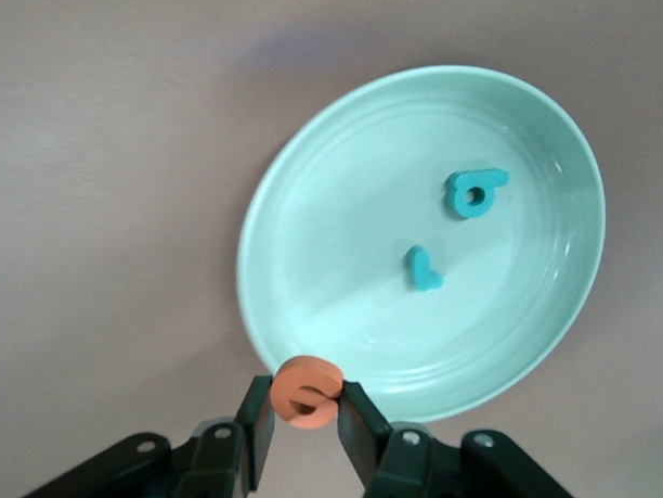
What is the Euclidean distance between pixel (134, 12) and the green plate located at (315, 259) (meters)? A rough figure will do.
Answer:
About 0.14 m, straight-line.
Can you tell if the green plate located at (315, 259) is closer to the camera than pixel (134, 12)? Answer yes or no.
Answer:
No
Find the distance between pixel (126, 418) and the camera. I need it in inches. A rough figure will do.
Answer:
Pixel (126, 418) sits about 10 in away.
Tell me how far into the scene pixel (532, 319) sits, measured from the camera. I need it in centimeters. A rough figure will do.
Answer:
25 cm.
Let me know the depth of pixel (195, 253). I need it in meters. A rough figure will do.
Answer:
Depth: 0.22 m.
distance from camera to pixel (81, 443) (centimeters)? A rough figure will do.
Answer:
Around 25 cm.
